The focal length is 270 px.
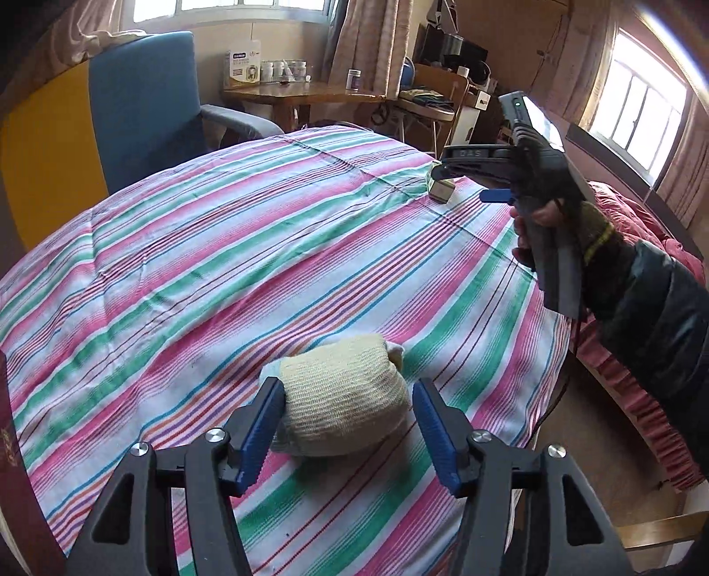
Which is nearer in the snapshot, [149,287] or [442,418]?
[442,418]

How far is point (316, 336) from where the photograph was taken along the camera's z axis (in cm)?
18.3

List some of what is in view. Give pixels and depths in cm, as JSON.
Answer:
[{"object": "rolled sock", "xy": [343, 394], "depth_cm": 11.8}, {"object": "striped table", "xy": [221, 230], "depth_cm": 24.3}]

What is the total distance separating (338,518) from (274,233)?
9.31 inches

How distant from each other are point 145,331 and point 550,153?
0.323 meters

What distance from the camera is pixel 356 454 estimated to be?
136mm

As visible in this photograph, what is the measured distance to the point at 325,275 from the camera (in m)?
0.220

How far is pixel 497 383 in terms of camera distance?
0.574 ft

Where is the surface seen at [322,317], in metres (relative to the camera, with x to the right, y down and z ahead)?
(-0.018, 0.006, 0.194)

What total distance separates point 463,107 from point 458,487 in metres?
2.160

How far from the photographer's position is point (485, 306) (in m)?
0.222

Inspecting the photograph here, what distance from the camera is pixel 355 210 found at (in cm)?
28.9

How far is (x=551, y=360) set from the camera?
0.198 m

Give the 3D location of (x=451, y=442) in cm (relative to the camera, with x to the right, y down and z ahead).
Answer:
(3.2, 4.2, 7.4)

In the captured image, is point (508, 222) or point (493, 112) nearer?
point (508, 222)

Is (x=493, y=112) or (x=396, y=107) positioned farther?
(x=493, y=112)

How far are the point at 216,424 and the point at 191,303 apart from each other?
0.325ft

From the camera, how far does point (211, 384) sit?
0.150 meters
